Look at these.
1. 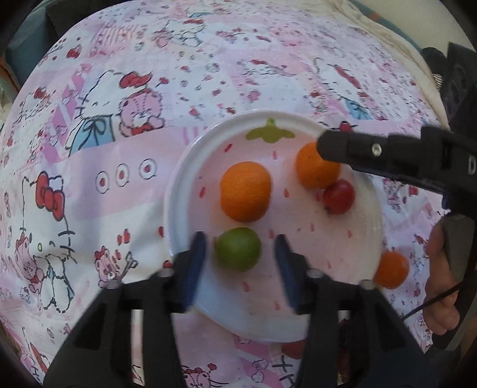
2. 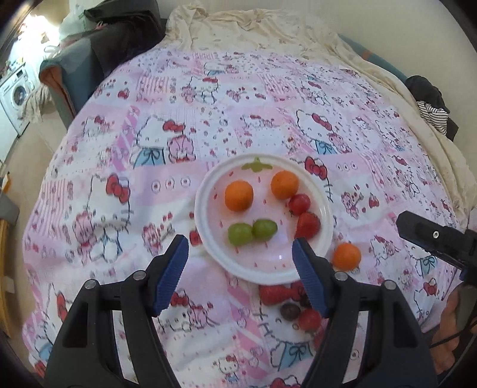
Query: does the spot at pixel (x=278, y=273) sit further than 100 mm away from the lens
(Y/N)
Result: Y
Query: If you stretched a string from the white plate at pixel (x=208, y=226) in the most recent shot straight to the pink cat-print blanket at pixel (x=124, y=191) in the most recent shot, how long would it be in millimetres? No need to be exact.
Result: 128 mm
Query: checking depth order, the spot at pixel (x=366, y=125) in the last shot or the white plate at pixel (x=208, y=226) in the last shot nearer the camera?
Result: the white plate at pixel (x=208, y=226) in the last shot
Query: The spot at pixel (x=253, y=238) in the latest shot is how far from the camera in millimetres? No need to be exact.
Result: 231 mm
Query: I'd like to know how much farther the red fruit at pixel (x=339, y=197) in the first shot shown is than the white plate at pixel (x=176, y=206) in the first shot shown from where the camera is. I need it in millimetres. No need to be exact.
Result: 29 mm
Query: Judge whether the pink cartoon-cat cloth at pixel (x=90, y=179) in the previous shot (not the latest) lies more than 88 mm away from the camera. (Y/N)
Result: Y
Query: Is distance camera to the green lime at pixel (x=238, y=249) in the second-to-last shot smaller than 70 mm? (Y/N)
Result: N
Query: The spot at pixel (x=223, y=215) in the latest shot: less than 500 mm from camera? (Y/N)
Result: Y
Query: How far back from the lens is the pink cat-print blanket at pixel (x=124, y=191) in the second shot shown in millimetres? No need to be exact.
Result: 219 mm
